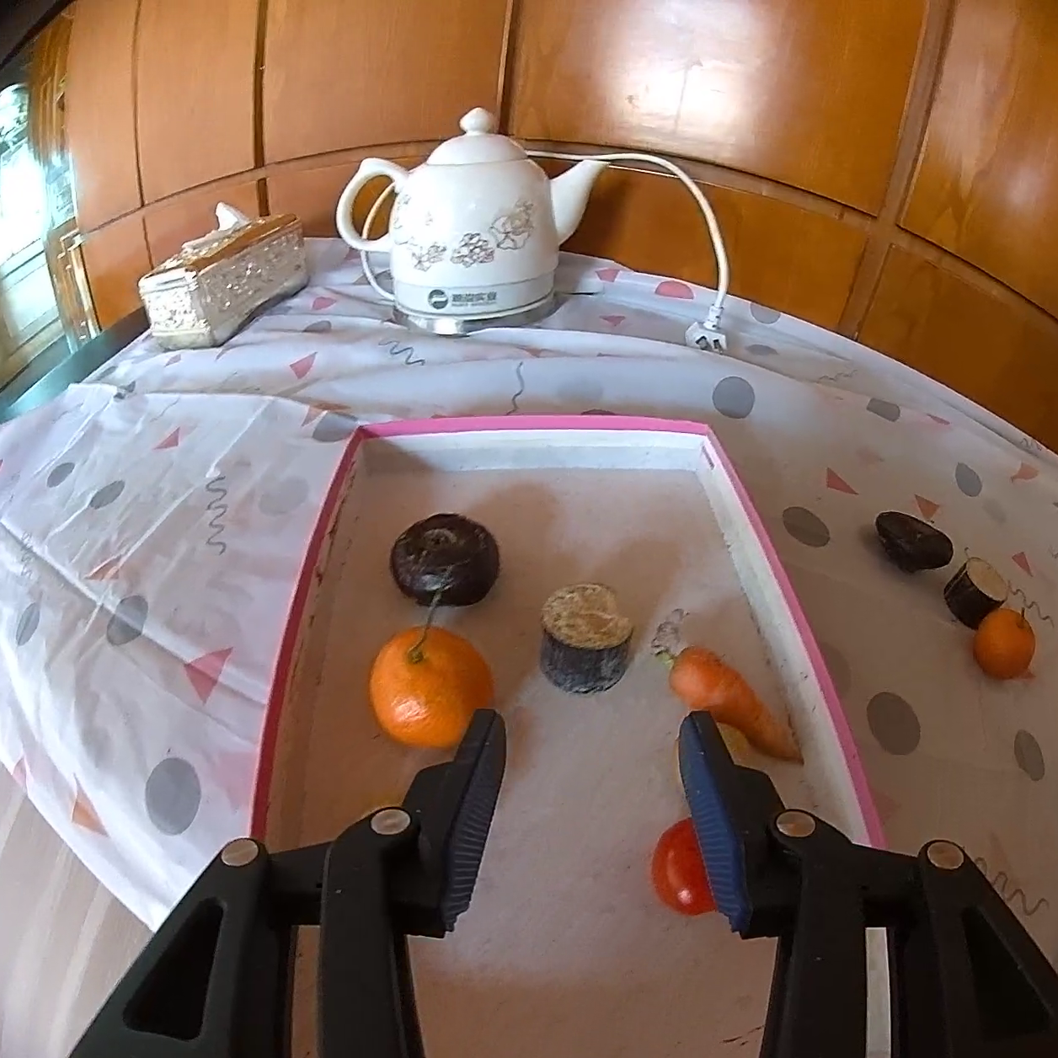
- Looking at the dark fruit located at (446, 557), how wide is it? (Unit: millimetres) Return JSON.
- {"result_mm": 44}
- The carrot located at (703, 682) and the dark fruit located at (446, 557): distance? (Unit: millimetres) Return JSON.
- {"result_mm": 106}
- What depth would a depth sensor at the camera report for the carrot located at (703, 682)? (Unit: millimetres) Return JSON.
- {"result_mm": 177}
